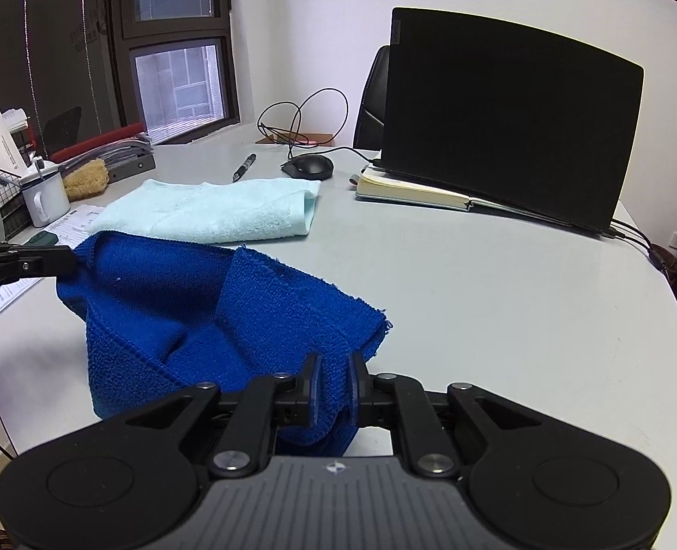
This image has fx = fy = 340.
How much further away from here is the mug at (45, 196) than the grey table at (498, 303) in centimetres? Leave out the unit.

19.8

camera to the folded light blue towel at (211, 208) distance pls
Measure in centimetres. Leave out the unit.

39.8

Find the distance between the folded light blue towel at (211, 208) and the point at (78, 366). Measure in centimetres. Leave out the unit.

24.6

depth of the point at (533, 113)
Measure in centimetres. Leave out the unit.

31.6

Find the real distance, not the image one, between the mug at (45, 196) and the point at (257, 77). Measure in centimetres. Leave out the unit.

151.5

How do the point at (508, 288) and the point at (159, 65) compare, which is closer to the camera?

point at (508, 288)

